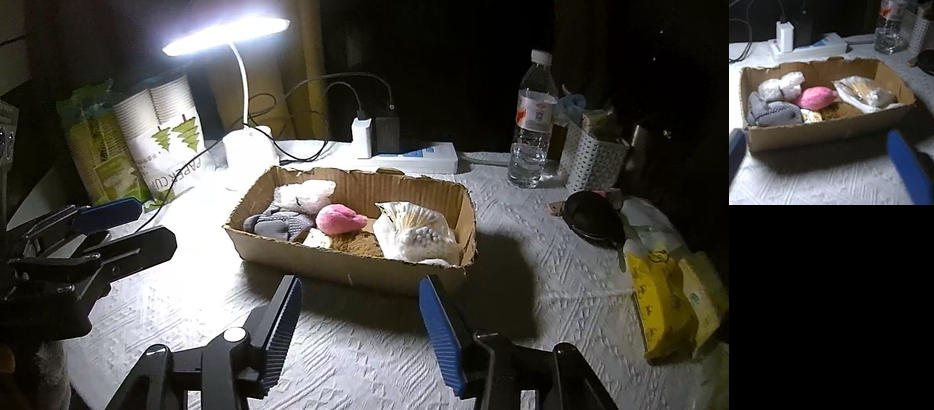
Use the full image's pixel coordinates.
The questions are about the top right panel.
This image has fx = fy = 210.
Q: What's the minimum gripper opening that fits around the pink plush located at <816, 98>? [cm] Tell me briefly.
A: Maybe 4 cm.
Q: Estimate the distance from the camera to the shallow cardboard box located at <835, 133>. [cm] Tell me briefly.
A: Its depth is about 29 cm.
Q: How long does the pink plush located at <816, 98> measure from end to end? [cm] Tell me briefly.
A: Estimated 6 cm.
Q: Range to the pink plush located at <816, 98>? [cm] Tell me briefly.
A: Approximately 31 cm.
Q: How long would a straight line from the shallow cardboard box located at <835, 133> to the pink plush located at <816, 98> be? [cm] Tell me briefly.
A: Straight line: 6 cm.
